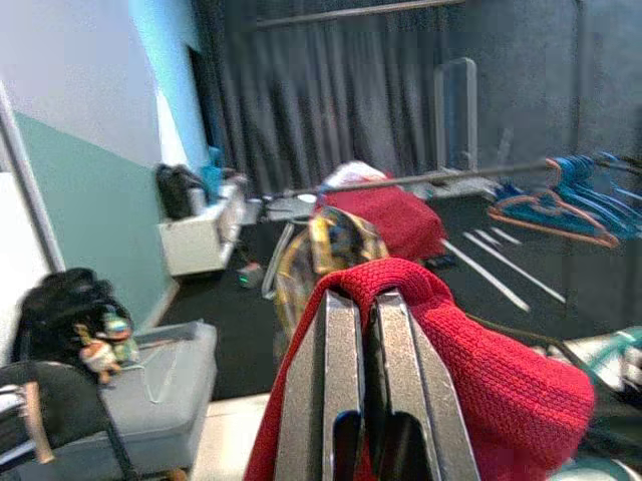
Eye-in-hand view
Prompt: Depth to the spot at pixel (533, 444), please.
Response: 8.9 centimetres

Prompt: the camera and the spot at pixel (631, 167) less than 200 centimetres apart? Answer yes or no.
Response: yes

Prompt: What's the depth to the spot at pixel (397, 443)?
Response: 7.0 centimetres

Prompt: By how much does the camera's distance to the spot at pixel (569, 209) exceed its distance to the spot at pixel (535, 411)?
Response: 95.1 centimetres

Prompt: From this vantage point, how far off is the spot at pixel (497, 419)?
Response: 9.1 centimetres

